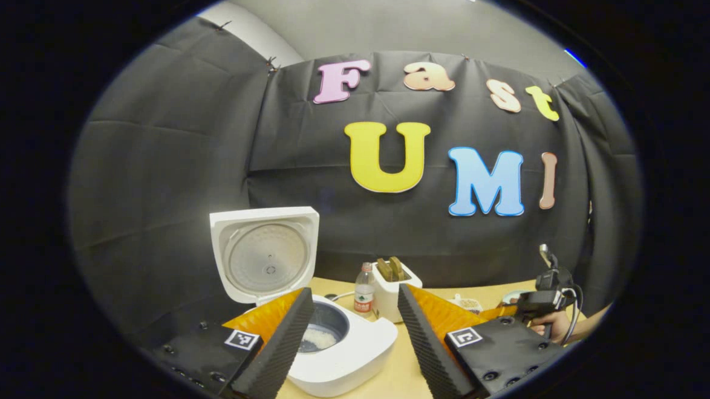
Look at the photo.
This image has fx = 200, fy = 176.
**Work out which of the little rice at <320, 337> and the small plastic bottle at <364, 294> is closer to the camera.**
little rice

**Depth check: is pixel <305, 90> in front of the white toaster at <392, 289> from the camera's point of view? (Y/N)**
N

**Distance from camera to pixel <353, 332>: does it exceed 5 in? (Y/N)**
Y

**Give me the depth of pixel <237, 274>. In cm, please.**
33.4

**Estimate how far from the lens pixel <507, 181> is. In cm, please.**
67.4

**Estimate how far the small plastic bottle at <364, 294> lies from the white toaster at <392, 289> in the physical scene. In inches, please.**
4.3

